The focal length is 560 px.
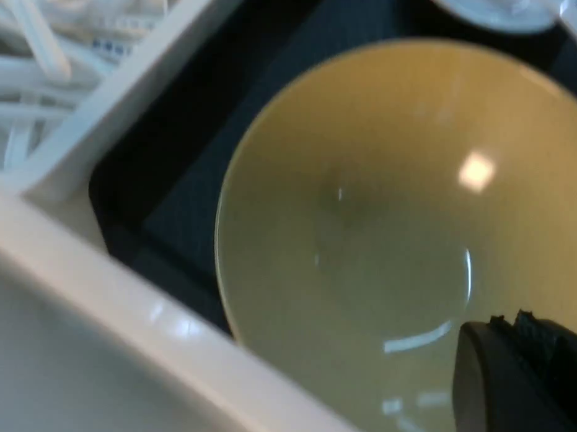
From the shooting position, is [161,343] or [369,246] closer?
[161,343]

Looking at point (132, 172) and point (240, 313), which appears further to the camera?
point (132, 172)

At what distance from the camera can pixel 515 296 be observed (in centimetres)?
32.2

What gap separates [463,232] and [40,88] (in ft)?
0.968

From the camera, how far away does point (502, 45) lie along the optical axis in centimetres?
43.5

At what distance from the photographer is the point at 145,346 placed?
20.5 cm

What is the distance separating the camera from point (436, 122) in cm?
35.1

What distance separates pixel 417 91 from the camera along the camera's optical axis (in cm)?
34.5

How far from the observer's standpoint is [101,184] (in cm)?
38.9

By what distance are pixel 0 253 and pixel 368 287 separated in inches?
8.20

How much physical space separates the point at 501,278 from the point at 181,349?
0.211 metres

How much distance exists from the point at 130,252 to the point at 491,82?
0.252 meters

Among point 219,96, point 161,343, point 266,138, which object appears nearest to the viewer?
point 161,343

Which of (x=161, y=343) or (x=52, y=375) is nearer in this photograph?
(x=161, y=343)

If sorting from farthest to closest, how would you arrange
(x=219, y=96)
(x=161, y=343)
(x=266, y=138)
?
(x=219, y=96)
(x=266, y=138)
(x=161, y=343)

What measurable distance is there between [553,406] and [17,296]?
342mm

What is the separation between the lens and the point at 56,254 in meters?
0.220

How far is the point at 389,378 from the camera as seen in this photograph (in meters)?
0.315

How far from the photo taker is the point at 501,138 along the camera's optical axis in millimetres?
340

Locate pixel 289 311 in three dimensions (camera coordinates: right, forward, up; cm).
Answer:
(0.1, 30.6, -5.3)

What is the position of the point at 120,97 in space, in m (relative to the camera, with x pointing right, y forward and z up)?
(-0.100, 0.337, 0.071)

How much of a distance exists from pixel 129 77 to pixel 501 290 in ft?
0.837

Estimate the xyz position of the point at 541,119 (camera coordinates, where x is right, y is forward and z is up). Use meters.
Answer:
(0.146, 0.323, 0.056)
